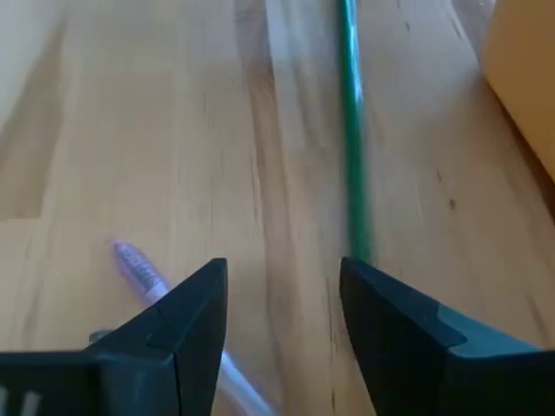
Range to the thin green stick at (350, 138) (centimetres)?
14.6 cm from the camera.

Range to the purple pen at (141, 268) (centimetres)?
12.2 cm from the camera.

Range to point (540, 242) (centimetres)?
12.6 cm from the camera.

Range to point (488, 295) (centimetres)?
11.9 cm from the camera.

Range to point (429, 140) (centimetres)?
14.5 cm from the camera.

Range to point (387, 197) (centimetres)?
13.4 cm from the camera.

